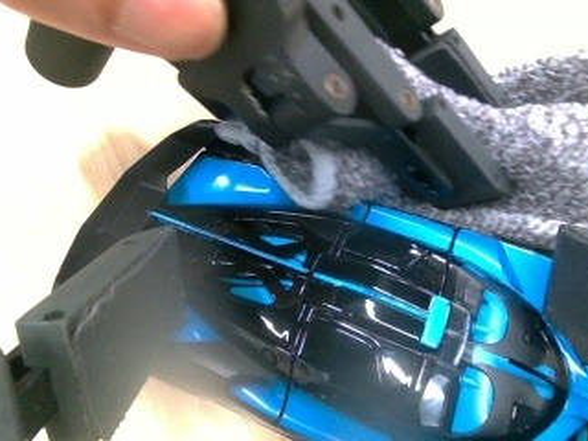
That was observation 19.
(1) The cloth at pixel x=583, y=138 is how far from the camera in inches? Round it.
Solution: 4
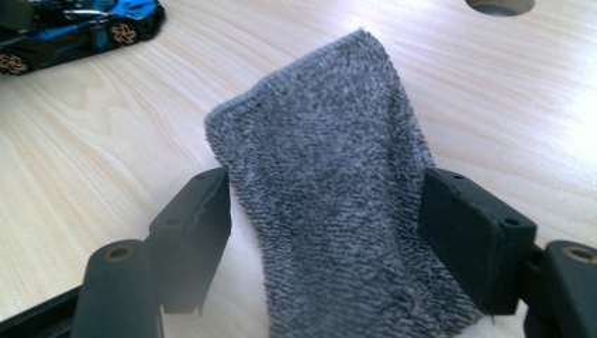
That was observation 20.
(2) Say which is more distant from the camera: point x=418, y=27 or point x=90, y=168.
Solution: point x=418, y=27
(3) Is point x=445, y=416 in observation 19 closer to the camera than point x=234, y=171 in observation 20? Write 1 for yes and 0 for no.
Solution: 1
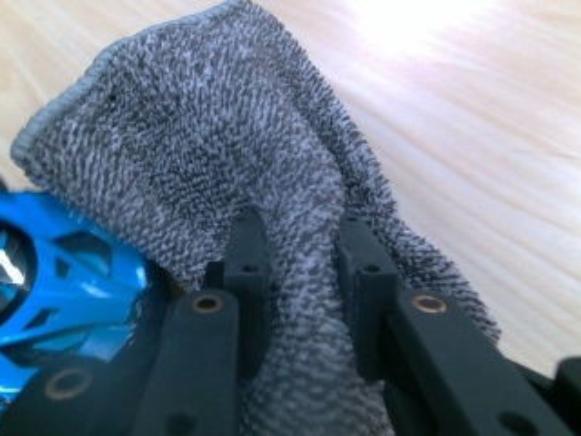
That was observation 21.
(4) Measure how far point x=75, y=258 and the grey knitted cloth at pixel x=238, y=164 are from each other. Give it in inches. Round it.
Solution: 2
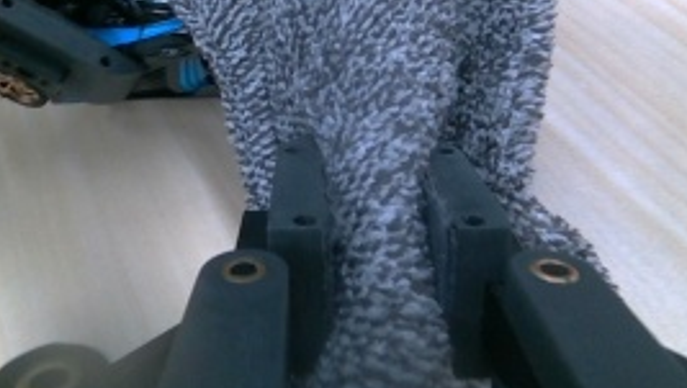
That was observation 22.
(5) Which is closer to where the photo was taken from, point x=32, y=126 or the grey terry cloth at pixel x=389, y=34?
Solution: grey terry cloth at pixel x=389, y=34
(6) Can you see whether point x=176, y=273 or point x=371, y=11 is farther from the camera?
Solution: point x=176, y=273
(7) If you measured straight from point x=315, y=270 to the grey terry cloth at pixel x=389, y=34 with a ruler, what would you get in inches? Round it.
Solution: 2
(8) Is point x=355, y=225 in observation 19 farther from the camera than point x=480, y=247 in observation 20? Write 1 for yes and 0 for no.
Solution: 1
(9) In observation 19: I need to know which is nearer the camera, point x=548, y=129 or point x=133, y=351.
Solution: point x=133, y=351
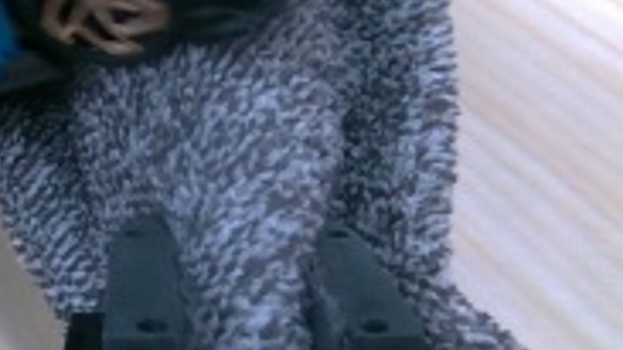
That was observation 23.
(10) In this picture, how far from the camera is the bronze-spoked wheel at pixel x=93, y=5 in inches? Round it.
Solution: 4
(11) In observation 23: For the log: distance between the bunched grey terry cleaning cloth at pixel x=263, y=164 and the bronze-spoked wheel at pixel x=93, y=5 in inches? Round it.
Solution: 1
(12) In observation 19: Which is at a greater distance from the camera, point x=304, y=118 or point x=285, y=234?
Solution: point x=285, y=234
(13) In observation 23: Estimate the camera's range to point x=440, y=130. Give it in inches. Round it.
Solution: 5
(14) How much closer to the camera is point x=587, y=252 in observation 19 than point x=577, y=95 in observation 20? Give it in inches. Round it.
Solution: 4
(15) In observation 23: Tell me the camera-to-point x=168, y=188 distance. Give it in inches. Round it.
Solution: 4
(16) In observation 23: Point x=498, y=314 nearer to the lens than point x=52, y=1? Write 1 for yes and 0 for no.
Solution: 0
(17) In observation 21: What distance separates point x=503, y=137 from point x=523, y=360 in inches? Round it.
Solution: 4
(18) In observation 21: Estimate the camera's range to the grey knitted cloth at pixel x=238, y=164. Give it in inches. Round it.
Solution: 4
